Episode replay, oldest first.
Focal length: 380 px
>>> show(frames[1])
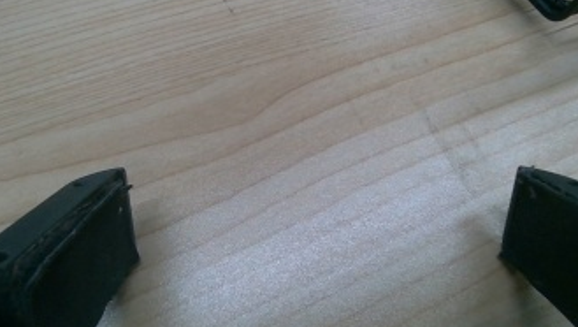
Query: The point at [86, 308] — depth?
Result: Approximately 6.8 centimetres
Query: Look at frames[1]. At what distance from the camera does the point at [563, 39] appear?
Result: Approximately 13.0 centimetres
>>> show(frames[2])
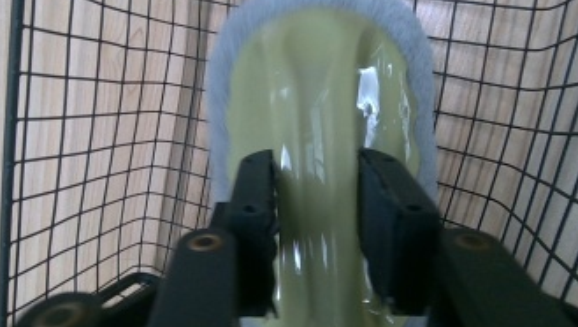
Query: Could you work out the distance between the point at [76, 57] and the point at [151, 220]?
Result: Approximately 9.3 centimetres
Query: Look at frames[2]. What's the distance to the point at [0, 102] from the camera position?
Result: Approximately 21.9 centimetres
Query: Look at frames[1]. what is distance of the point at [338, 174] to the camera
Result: Approximately 10.7 centimetres
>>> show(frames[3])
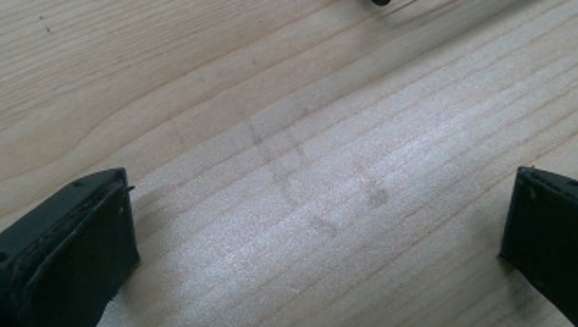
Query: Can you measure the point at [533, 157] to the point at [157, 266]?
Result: Approximately 10.6 centimetres
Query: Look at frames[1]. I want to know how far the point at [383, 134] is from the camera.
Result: Approximately 11.3 centimetres
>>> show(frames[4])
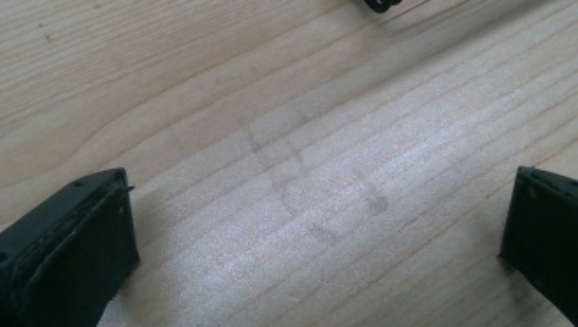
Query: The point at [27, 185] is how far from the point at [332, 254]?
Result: Approximately 8.5 centimetres
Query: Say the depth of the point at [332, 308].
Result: Approximately 9.2 centimetres
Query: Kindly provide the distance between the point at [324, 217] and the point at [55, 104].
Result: Approximately 8.6 centimetres
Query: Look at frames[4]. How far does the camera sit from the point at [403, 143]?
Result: Approximately 10.9 centimetres
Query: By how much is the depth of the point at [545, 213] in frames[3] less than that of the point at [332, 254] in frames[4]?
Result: 2.1 centimetres
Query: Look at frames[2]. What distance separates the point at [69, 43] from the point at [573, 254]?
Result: Approximately 20.6 centimetres
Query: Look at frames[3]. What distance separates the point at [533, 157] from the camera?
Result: Approximately 10.8 centimetres
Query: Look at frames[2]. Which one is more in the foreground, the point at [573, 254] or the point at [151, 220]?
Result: The point at [573, 254]
